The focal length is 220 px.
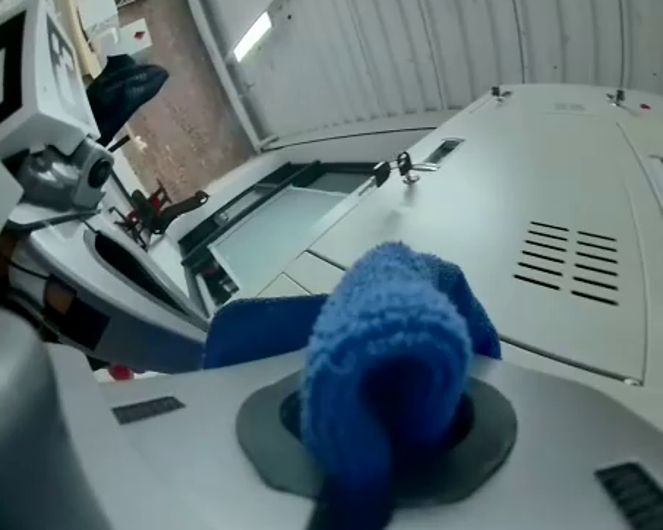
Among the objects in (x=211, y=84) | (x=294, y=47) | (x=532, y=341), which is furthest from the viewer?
(x=211, y=84)

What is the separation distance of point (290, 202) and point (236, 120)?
259.1 centimetres

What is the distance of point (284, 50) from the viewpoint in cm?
218.1

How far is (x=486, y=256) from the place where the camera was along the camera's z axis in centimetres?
12.4

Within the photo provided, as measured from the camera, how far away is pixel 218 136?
3.65m

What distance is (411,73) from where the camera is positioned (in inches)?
57.82

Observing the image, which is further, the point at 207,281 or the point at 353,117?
the point at 207,281

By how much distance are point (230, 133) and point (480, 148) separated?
4685 millimetres

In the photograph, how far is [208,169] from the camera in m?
3.78

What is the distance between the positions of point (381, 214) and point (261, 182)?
12.684ft

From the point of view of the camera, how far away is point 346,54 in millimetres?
1741

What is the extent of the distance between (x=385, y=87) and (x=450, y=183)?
2.34m

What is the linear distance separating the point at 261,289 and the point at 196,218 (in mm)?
3728

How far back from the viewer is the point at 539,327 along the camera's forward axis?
0.08 meters

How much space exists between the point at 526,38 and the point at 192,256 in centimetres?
390.5

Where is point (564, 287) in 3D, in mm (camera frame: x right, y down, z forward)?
(128, 20, 84)

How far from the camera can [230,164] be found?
3921mm

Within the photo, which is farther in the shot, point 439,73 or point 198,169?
point 198,169

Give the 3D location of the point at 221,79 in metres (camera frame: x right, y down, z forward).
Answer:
(-2.272, -3.291, 3.223)

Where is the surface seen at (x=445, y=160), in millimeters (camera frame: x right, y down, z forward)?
(142, -132, 234)

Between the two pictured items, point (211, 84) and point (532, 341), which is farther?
point (211, 84)

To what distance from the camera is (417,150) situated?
28.9 centimetres

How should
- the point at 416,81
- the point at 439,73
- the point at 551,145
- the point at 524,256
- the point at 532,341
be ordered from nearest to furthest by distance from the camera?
the point at 532,341
the point at 524,256
the point at 551,145
the point at 439,73
the point at 416,81
